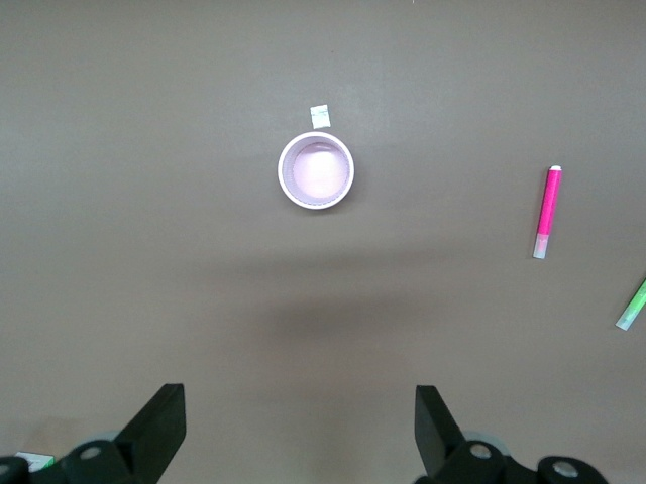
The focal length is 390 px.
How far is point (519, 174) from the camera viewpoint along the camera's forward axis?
1.786ft

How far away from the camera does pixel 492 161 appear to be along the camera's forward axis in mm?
541

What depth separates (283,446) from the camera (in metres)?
0.648

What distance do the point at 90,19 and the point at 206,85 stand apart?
0.171 metres

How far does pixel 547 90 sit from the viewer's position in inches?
20.42

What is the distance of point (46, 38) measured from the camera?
519 millimetres

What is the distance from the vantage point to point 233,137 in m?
0.542

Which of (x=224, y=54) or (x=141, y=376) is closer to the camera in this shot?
(x=224, y=54)

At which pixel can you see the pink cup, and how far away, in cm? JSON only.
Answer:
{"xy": [316, 170], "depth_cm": 54.0}

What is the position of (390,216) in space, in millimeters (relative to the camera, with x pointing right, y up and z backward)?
(92, 43, -561)

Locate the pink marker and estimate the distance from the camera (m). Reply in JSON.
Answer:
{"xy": [547, 212], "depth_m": 0.548}

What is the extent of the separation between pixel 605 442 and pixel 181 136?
81.3cm

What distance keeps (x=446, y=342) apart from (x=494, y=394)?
12.1 centimetres

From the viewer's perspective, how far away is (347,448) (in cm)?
64.6

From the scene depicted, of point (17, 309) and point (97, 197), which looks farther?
point (17, 309)

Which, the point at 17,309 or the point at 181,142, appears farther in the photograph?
the point at 17,309

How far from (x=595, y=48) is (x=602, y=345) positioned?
427mm

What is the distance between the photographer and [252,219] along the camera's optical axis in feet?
1.860

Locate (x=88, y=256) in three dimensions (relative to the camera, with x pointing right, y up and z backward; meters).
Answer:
(-0.358, -0.015, -0.584)

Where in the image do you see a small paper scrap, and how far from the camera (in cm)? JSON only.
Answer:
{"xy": [320, 116], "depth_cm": 53.4}
